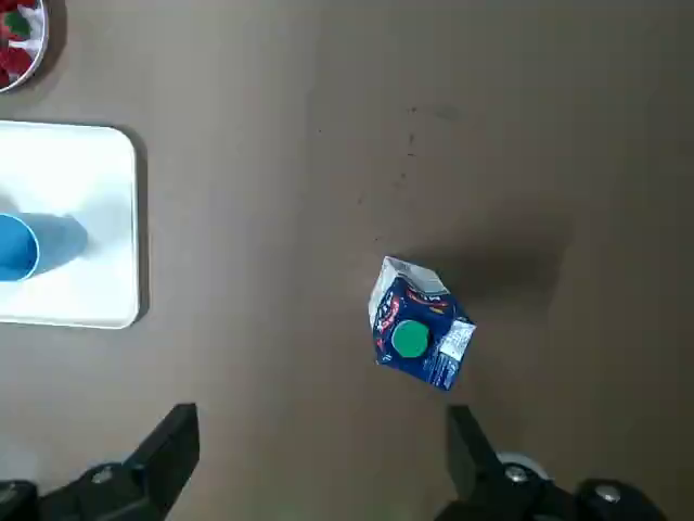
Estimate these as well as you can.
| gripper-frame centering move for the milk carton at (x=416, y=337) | right by 70 mm; down by 39 mm |
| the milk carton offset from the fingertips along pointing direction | 224 mm |
